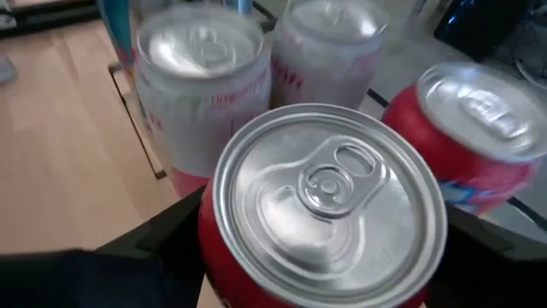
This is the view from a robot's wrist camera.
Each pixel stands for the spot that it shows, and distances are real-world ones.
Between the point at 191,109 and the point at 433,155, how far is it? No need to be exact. 10 cm
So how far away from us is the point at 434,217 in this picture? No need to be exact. 7 cm
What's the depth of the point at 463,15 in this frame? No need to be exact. 207 cm
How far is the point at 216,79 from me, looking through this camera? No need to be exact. 12 cm
